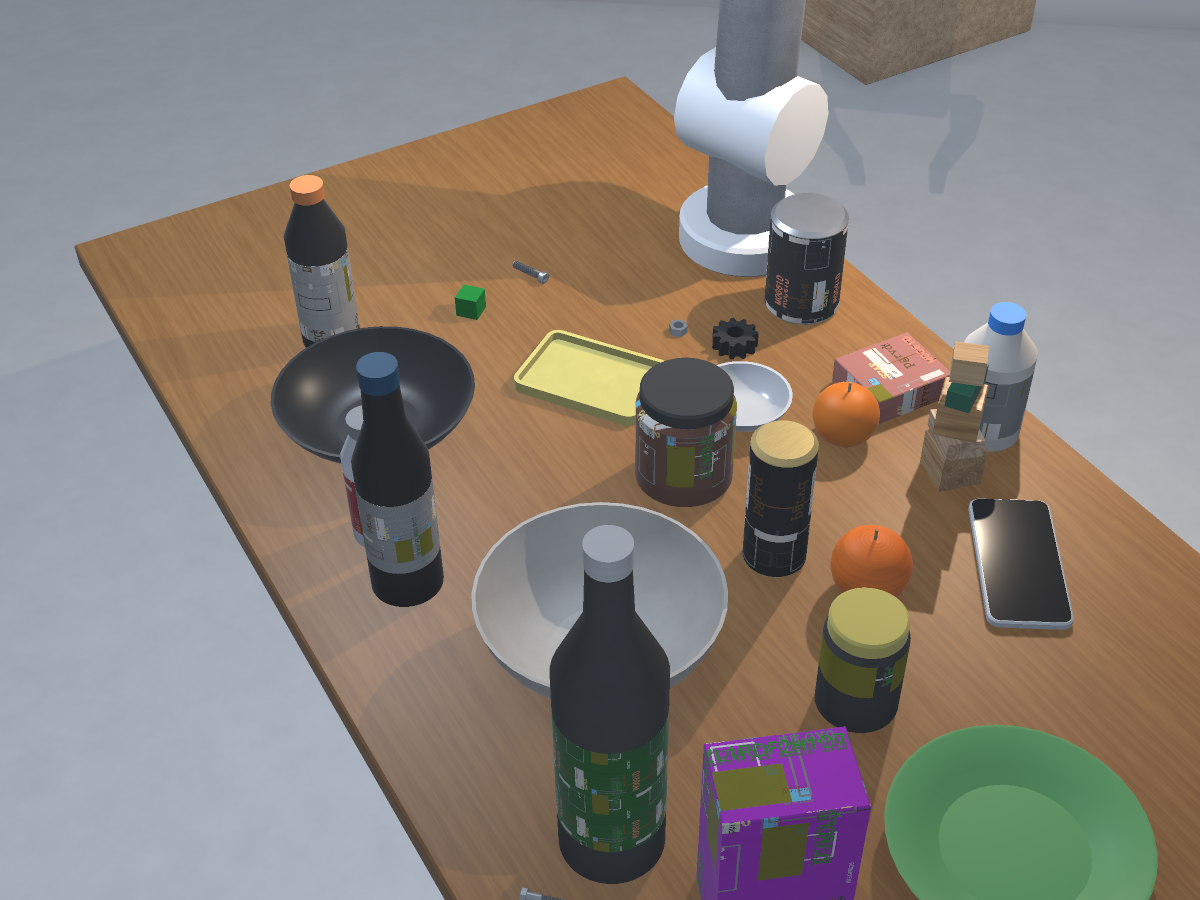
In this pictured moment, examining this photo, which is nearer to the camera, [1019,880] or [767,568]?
[1019,880]

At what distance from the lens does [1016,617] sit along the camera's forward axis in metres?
1.236

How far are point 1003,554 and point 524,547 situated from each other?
398mm

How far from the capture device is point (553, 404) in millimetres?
1444

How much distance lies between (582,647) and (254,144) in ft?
7.671

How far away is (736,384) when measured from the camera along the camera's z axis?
4.756 ft

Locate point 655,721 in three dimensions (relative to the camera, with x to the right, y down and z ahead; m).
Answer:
(0.035, 0.170, 0.970)

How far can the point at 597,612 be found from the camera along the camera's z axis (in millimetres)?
917

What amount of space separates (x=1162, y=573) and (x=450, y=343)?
68.5cm

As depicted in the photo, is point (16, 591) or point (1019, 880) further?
point (16, 591)

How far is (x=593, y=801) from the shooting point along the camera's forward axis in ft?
3.312

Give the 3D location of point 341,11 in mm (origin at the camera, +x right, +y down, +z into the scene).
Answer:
(-577, -979, 3463)

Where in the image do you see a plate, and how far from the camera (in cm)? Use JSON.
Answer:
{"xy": [1016, 821], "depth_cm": 110.2}

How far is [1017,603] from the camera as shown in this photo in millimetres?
1247

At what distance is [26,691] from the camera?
2.063 m

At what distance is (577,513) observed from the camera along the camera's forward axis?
1254 millimetres

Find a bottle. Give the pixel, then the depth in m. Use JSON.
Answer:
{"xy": [1005, 373], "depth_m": 1.328}

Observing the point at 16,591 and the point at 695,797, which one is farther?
the point at 16,591

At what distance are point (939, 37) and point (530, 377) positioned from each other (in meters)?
2.070
